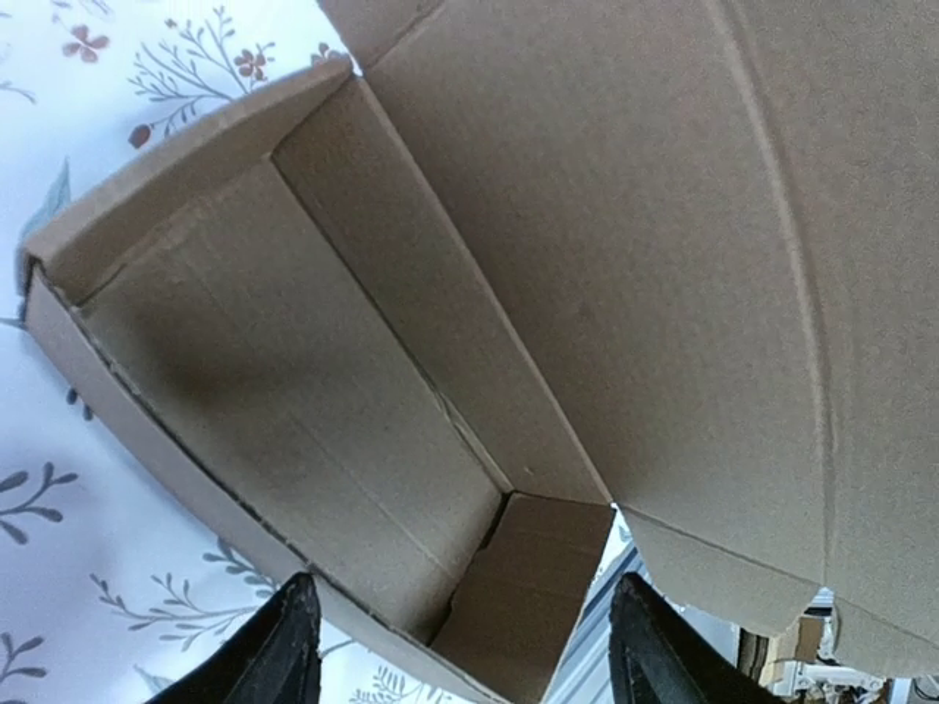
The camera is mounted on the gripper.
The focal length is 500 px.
For the TCP to reach the red flower at 85,47, what translation is needed in the TCP frame?

109 mm to the left, 123 mm up and 61 mm forward.

Vertical offset of the box at 605,250 w.r.t. gripper axis, tool frame.

63 mm up.

gripper pushed 10 mm where it points... still short of the box at 605,250? (Y/N)

Y.

Should the hand be moved left or right to match up with the box at 605,250?

Right.

